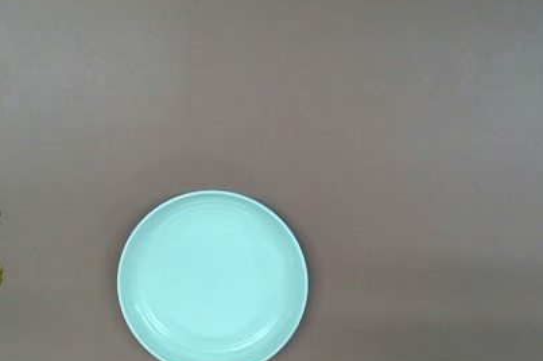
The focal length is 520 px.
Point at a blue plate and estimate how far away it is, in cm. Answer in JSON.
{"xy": [212, 271], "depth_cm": 56.0}
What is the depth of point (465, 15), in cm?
52.3
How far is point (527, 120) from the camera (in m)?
0.533
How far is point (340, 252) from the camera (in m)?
0.557
